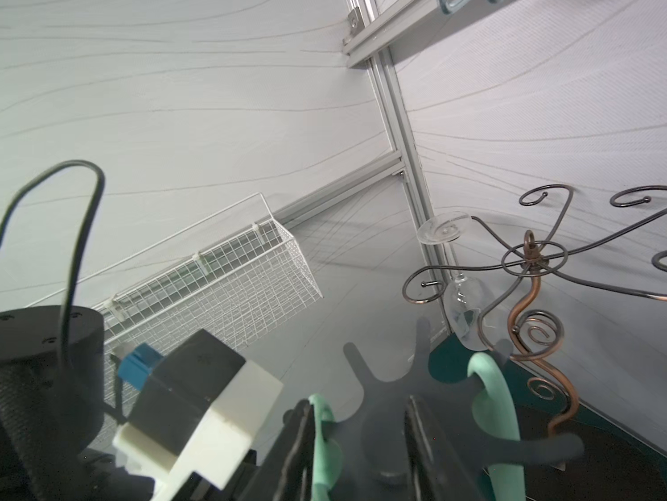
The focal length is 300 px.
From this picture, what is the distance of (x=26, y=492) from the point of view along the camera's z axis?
156mm

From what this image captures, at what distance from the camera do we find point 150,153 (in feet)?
1.372

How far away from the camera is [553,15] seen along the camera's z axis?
10.49 inches

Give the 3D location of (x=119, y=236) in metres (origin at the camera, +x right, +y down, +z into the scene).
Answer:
(-0.285, -0.018, 0.424)

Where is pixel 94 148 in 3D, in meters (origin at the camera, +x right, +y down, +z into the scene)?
(-0.295, -0.119, 0.395)

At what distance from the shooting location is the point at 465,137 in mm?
422

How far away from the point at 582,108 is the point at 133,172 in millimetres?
531

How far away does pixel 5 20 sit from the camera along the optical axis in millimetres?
344

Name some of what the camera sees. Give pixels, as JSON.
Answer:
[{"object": "hanging wine glass", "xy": [464, 298]}]

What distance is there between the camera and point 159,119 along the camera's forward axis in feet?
1.354

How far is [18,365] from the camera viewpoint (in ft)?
0.477

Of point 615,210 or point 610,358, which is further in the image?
point 610,358

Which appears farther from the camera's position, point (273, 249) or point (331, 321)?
point (331, 321)

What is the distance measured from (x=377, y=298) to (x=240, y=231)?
29.4 cm

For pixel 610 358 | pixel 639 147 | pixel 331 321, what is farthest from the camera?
pixel 331 321

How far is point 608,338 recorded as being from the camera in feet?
1.245

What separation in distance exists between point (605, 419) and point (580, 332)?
0.131m

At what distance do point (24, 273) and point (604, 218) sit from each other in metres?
0.682
